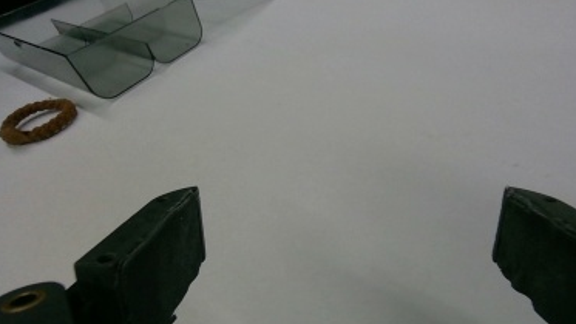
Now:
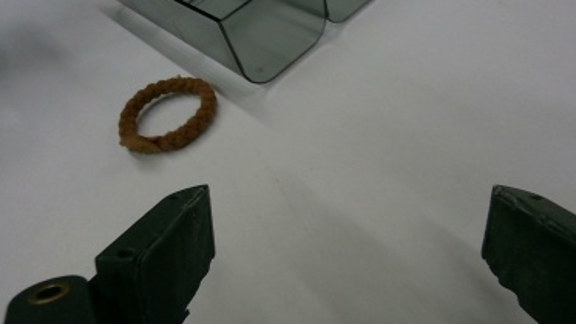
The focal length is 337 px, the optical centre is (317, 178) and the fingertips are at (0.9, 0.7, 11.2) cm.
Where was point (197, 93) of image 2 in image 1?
[62, 108]
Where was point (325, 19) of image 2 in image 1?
[153, 60]
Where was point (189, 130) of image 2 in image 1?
[51, 125]
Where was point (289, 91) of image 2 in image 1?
[129, 103]
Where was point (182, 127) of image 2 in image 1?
[46, 123]
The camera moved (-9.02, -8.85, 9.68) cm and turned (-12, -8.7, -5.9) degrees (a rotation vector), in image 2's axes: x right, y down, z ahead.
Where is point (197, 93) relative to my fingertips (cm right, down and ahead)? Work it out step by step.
Match in image 1: (62, 108)
Lens distortion: small
Corrected for the turn = (62, 108) rotated by (12, 8.7, 5.9) degrees = (131, 17)
Disparity in y = 17 - 93 = -76 px
Pixels from centre = 17 - 178 = -161 px
Depth = (focal length × move down - pixels from centre × move ahead) / disparity = (337 × (-8.85) - (-161) × 9.68) / (-76) = (-2982.45 - (-1558.48)) / (-76) = -1423.97 / (-76) = 18.7 cm
Right of the camera = (x - centre x) × depth / focal length = (197 - 317) × 18.7 / 337 = -6.7 cm
Down from the camera = (y - centre y) × depth / focal length = (93 - 178) × 18.7 / 337 = -4.7 cm
From the fingertips = (right, down, depth) - fingertips = (-6.7, -4.7, 18.7) - (0.9, 0.7, 11.2) = (-7.6, -5.4, 7.5) cm
Between the fingers? no
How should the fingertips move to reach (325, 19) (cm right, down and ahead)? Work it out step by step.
Match in image 1: (153, 60)
Lens distortion: small
Corrected for the turn = (153, 60) rotated by (12, 8.7, 5.9) degrees = (216, -32)
Disparity in x = 216 - 325 = -109 px
Pixels from centre = 216 - 317 = -101 px
Depth = (focal length × move right - pixels from centre × move ahead) / disparity = (337 × (-9.02) - (-101) × 9.68) / (-109) = (-3039.74 - (-977.68)) / (-109) = -2062.06 / (-109) = 18.9 cm
Right of the camera = (x - centre x) × depth / focal length = (325 - 317) × 18.9 / 337 = 0.4 cm
Down from the camera = (y - centre y) × depth / focal length = (19 - 178) × 18.9 / 337 = -8.9 cm
From the fingertips = (right, down, depth) - fingertips = (0.4, -8.9, 18.9) - (0.9, 0.7, 11.2) = (-0.5, -9.6, 7.7) cm
Between the fingers? no
